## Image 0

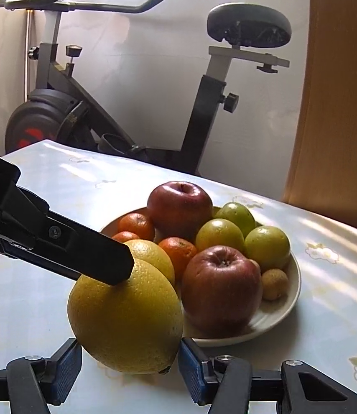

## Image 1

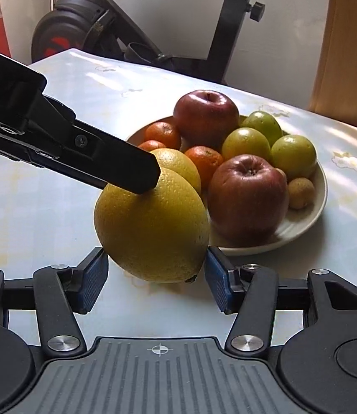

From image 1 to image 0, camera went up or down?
up
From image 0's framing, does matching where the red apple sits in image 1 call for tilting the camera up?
no
